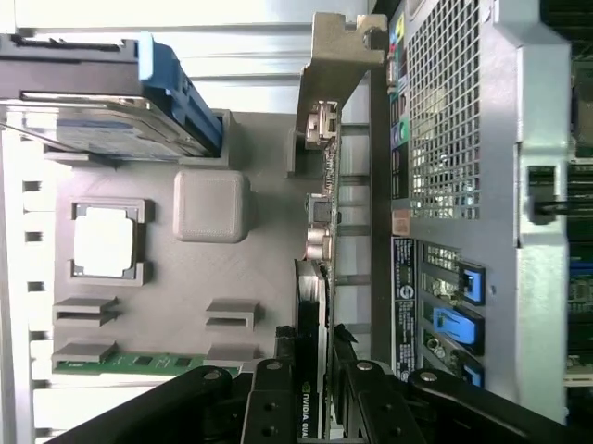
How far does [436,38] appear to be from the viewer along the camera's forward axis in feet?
0.597

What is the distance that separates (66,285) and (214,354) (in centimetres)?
12.6

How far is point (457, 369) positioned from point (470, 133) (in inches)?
4.08

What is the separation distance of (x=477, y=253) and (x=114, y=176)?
0.253 meters

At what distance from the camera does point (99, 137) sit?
19.4 cm

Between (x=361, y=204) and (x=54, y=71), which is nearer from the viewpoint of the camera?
(x=54, y=71)

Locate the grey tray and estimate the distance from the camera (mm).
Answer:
[249, 277], 280 mm

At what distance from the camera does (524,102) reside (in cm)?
11.8

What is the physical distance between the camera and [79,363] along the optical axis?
0.852 feet

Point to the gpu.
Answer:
(318,222)

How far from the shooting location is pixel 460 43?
157mm

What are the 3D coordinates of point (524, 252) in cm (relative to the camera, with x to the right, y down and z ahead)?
(7.6, 0.9, 12.0)

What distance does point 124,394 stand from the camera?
287 mm

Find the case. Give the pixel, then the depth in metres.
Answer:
(463,138), 0.157 metres

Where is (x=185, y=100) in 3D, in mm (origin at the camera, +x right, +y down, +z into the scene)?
(-48, -55, 158)

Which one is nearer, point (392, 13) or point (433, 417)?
point (433, 417)

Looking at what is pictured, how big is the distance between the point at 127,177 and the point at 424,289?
0.236m

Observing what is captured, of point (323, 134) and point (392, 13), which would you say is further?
point (392, 13)

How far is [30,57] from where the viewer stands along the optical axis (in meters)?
0.129

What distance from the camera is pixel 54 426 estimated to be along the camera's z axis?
289mm
